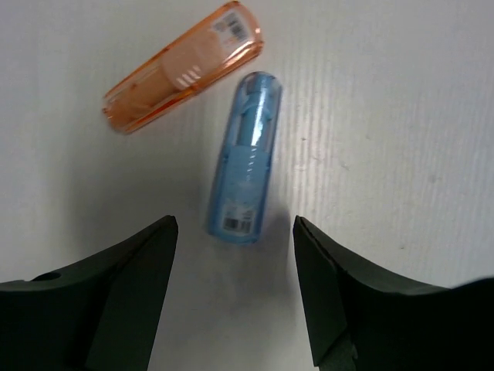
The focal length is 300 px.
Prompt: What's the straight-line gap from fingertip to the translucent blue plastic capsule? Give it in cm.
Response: The translucent blue plastic capsule is 3.4cm away.

